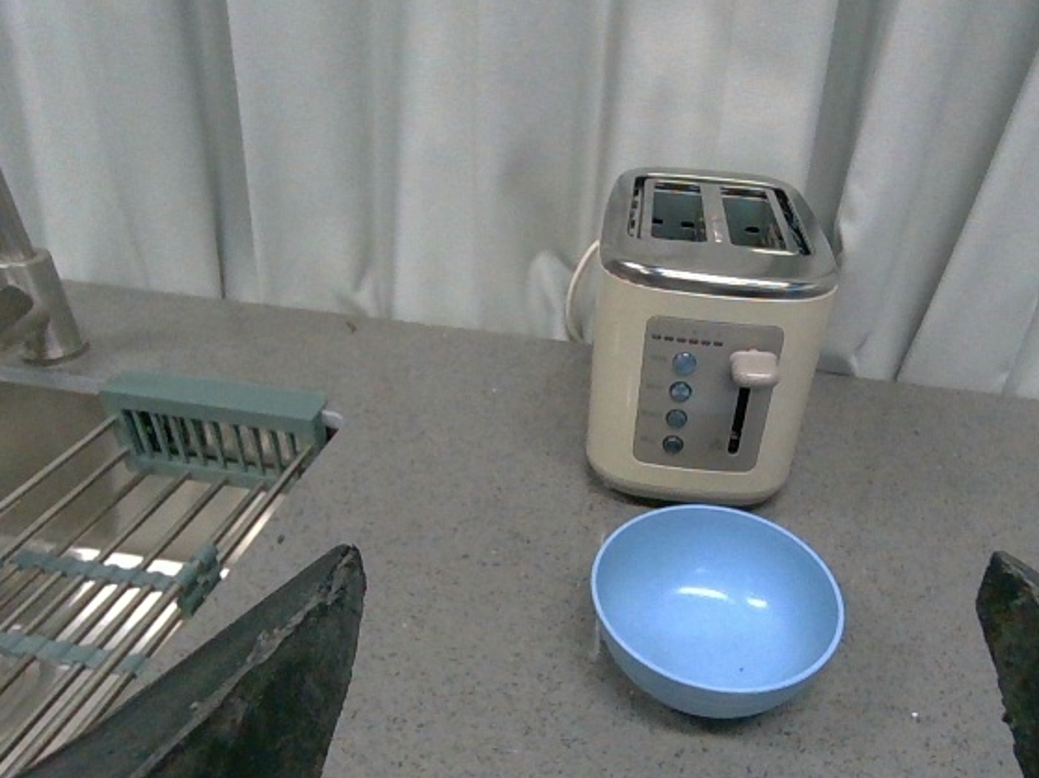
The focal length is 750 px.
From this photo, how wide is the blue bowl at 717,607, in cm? 13.5 cm
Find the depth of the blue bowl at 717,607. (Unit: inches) 18.0 in
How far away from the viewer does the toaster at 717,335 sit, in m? 0.452 m
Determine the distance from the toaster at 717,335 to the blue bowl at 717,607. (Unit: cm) 16.6 cm
